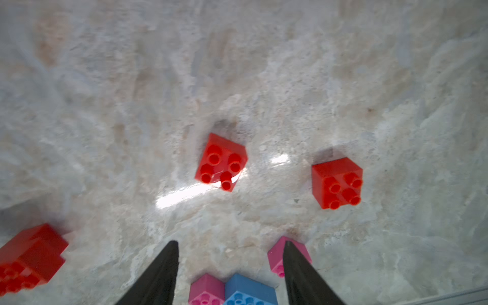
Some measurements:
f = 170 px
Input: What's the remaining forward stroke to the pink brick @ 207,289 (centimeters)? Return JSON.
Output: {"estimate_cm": 4.9}
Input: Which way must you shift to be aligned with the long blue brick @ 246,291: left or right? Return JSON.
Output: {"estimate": "right"}
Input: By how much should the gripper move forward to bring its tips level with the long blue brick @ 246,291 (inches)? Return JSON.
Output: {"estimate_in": 2.0}
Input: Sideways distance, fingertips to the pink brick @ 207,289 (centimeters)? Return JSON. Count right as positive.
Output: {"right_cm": -3.1}
